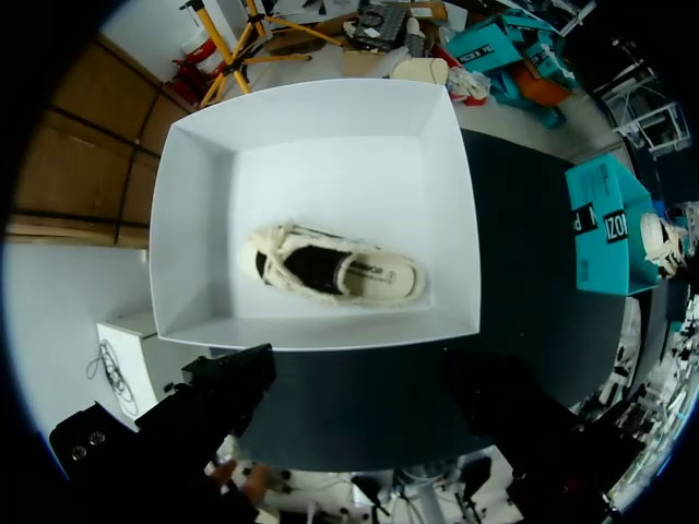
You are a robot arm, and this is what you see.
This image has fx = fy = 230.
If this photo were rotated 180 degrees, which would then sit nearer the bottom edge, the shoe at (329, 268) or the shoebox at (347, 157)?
the shoebox

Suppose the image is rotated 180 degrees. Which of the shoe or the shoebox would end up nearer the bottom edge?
the shoebox

